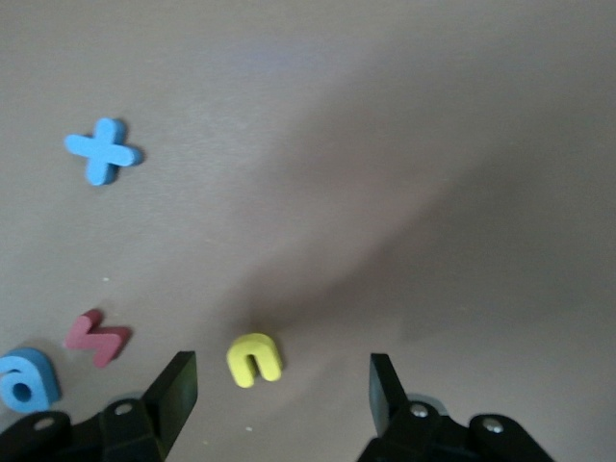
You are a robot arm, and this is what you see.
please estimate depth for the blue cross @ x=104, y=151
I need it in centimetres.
16.5
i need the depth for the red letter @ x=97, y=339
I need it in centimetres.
18.6
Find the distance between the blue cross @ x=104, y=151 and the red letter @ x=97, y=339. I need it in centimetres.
9.4
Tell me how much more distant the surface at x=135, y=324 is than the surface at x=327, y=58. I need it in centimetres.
3.0
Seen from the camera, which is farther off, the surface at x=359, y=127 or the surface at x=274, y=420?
surface at x=274, y=420
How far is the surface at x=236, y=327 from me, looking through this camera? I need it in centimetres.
19.0
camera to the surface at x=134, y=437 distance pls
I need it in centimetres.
9.8
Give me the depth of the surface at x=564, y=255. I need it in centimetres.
17.5
